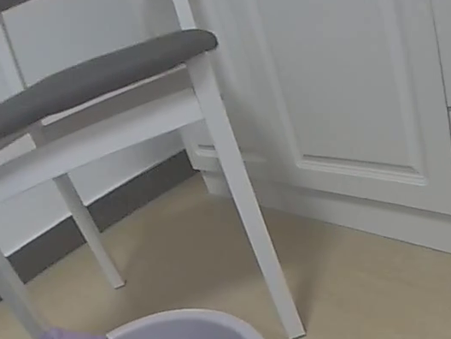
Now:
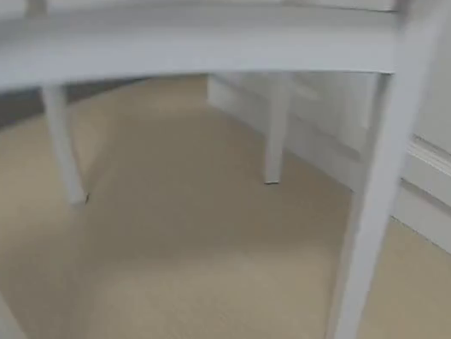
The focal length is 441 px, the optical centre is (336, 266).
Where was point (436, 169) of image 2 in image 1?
[351, 176]
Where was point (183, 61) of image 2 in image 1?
[93, 155]
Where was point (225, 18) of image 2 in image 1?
[104, 127]
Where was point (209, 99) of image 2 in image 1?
[209, 190]
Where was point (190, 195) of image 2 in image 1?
[197, 259]
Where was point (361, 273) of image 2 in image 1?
[265, 252]
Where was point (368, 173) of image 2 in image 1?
[227, 182]
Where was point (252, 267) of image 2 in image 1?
[239, 292]
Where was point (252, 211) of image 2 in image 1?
[241, 256]
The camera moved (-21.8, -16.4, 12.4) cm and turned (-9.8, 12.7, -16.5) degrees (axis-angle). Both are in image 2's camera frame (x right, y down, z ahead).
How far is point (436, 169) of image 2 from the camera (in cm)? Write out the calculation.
Match in image 1: (351, 176)
Lens distortion: small
Without the rotation = (351, 176) rotated by (9.8, -12.7, 16.5) degrees = (290, 87)
Shift in x = 290 - 436 = -146 px
Pixels from centre = 290 - 336 = -46 px
Depth = (focal length * move right - pixels from centre * move ahead) / shift = (441 * (-21.8) - (-46) * 12.4) / (-146) = (-9613.8 - (-570.4)) / (-146) = -9043.4 / (-146) = 61.9 cm
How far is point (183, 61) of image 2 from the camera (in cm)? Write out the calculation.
Match in image 1: (93, 155)
Lens distortion: too large to triangulate
Depth: about 22.7 cm
